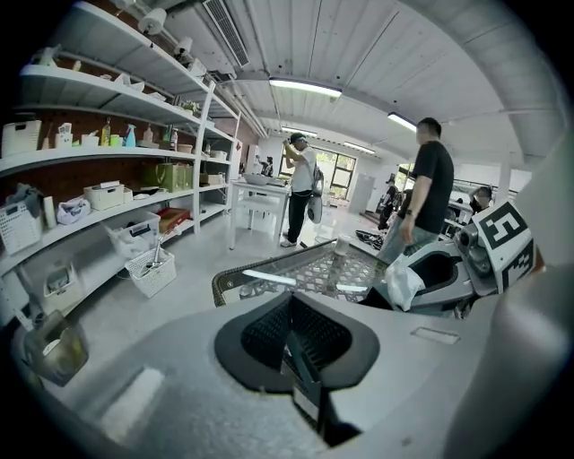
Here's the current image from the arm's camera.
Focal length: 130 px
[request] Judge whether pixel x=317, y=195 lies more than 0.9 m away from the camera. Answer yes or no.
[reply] yes
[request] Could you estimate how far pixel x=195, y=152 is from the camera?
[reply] 1.3 m
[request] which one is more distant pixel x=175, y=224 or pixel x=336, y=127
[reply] pixel x=336, y=127
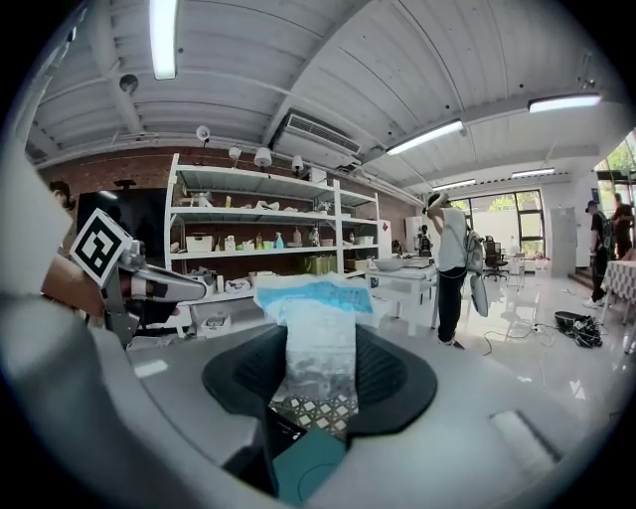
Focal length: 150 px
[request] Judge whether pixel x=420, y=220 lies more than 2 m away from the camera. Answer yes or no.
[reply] yes
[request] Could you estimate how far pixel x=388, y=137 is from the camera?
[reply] 2.1 m
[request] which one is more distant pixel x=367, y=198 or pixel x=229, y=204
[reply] pixel x=367, y=198
